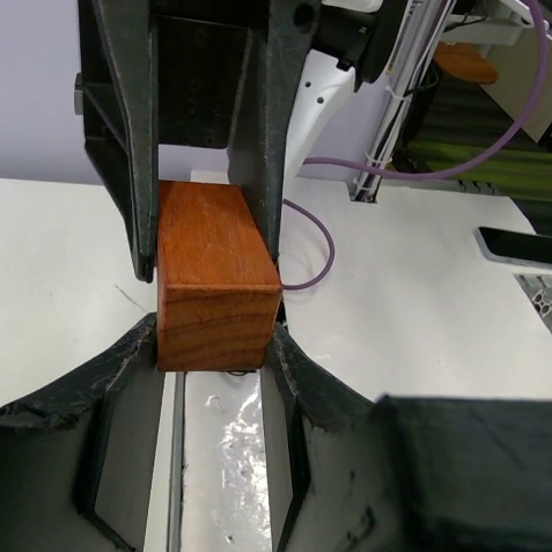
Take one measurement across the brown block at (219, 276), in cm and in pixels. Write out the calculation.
Actual size ≈ 3.2 cm
Edges: (159, 276), (278, 276)
Size in the image = 278 − 159 = 119 px
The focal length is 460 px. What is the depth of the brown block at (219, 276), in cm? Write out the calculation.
Distance = focal length × actual size ÷ size in the image = 460 × 3.2 ÷ 119 = 12.4 cm
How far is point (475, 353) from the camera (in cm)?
59.3
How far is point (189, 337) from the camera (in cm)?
12.5
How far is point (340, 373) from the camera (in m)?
0.55
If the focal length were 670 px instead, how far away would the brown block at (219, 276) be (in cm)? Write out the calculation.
Distance = focal length × actual size ÷ size in the image = 670 × 3.2 ÷ 119 = 18.0 cm
